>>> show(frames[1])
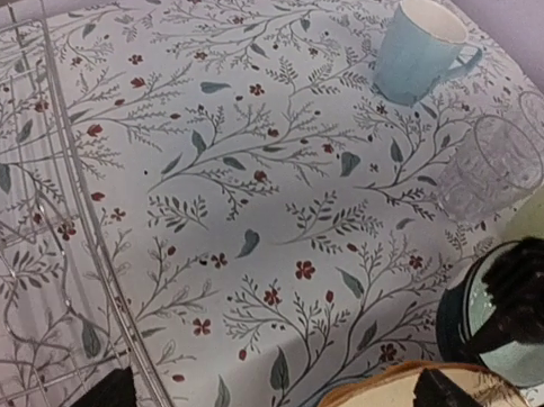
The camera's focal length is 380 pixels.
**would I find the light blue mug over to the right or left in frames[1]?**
right

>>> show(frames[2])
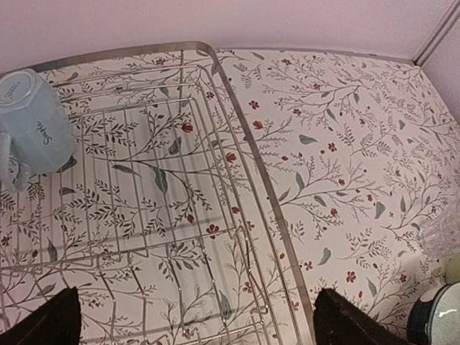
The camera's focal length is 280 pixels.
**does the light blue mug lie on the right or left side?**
left

